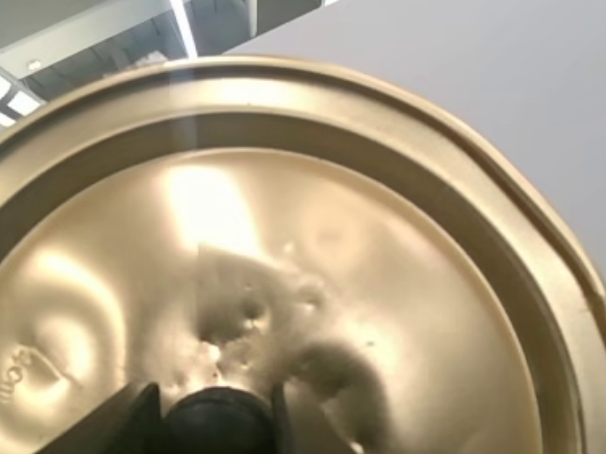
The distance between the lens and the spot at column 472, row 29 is 30.2 cm.
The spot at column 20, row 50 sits 236.6 cm from the camera.
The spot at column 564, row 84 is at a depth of 29.5 cm.
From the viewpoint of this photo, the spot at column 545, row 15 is 30.3 cm away.
